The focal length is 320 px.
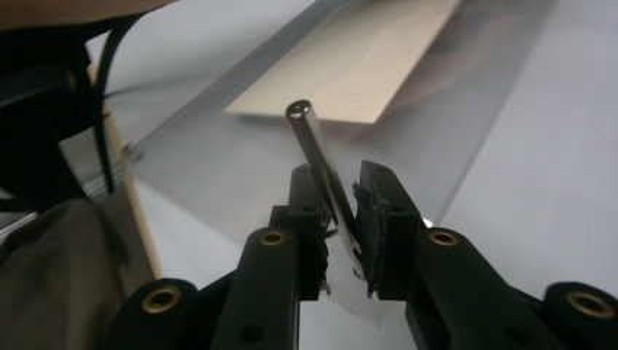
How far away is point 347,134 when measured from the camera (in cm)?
22.7

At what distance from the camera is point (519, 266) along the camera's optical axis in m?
0.145

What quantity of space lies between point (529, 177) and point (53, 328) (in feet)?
1.054

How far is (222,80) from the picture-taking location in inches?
12.34

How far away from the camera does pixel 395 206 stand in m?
0.078

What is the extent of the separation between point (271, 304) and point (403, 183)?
0.490 feet

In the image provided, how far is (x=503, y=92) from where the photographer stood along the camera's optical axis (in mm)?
217

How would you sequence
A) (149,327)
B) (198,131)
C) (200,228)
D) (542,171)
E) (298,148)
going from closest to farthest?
1. (149,327)
2. (542,171)
3. (200,228)
4. (298,148)
5. (198,131)

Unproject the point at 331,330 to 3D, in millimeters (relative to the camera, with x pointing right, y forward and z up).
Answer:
(11, 145, -72)

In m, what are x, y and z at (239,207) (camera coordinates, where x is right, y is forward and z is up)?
(-0.044, 0.205, -0.022)

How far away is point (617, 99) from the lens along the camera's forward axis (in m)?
0.190

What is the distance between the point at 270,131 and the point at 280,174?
4.6cm

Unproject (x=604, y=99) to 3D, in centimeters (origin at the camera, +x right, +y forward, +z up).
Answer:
(18.0, 19.2, 4.6)

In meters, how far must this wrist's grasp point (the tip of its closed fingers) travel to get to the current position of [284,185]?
0.099

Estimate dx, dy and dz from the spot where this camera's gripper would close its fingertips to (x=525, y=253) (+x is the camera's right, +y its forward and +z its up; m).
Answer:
(0.093, 0.035, -0.030)

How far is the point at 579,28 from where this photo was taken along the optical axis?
0.795ft

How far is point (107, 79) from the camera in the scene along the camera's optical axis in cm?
37.7

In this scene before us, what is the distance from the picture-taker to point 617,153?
0.168 meters

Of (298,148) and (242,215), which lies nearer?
(242,215)

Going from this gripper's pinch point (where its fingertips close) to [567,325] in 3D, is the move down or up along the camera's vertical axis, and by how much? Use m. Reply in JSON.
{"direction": "down", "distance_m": 0.019}

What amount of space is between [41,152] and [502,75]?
49.1 centimetres

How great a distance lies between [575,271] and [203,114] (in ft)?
0.897

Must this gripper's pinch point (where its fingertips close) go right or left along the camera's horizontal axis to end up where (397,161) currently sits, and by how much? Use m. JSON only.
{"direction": "right", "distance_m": 0.047}

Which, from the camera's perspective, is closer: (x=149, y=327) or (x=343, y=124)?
(x=149, y=327)

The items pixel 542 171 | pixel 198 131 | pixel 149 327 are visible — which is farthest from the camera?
pixel 198 131

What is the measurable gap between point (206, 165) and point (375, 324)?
162 mm

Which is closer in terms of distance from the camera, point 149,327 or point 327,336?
point 149,327
